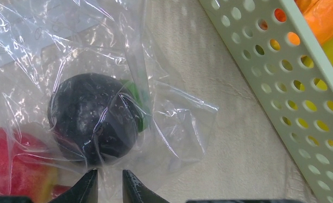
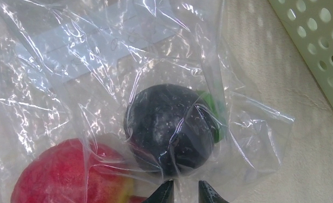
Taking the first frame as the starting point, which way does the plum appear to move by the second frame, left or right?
right

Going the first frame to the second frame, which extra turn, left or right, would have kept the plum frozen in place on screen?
right

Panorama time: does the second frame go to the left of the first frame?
yes

